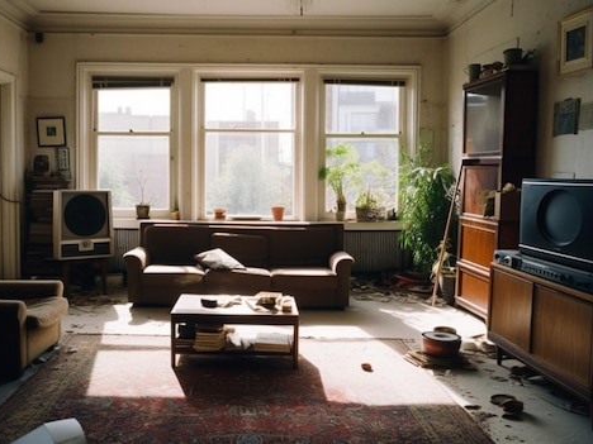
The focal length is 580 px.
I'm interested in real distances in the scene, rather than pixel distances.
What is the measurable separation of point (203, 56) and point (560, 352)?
200 inches

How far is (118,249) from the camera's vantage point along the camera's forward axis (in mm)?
6836

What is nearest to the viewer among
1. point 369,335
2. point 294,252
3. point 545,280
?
point 545,280

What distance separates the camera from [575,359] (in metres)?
3.20

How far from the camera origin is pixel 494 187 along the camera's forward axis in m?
5.23

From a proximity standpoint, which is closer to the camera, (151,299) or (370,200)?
(151,299)

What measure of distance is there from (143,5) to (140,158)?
68.5 inches

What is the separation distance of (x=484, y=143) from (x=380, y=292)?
199 cm

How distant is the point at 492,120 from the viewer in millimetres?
5264

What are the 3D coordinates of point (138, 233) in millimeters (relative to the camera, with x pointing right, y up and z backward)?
(-1872, -135, -6820)

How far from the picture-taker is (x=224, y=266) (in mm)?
5558

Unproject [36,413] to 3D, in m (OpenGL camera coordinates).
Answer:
(-1.42, -1.04, -3.10)

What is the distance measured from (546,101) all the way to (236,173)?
11.5ft

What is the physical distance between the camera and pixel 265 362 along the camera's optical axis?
4061 millimetres

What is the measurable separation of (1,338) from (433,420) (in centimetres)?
262

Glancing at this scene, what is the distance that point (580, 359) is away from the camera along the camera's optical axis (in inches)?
124

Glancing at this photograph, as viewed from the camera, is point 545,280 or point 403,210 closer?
point 545,280

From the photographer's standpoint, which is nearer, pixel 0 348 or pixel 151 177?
pixel 0 348

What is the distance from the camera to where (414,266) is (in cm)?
699

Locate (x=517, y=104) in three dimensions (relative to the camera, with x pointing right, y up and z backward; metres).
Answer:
(1.85, 0.99, -5.02)

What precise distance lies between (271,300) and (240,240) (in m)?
2.03

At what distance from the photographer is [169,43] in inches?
266

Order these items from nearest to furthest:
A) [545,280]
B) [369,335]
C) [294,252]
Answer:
[545,280], [369,335], [294,252]
